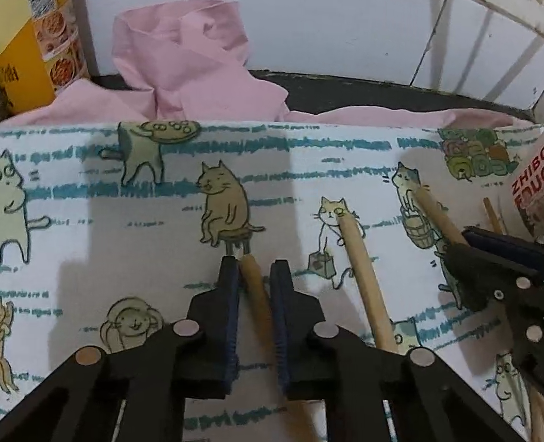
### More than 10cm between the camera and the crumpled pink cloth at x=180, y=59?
yes

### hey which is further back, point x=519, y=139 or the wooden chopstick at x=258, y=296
point x=519, y=139

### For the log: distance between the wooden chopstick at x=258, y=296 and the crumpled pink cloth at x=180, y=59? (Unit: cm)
roughly 11.9cm

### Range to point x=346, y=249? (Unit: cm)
roughly 14.5cm

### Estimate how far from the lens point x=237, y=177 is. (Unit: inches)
roughly 5.9in

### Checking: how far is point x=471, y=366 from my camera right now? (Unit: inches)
roughly 4.8in

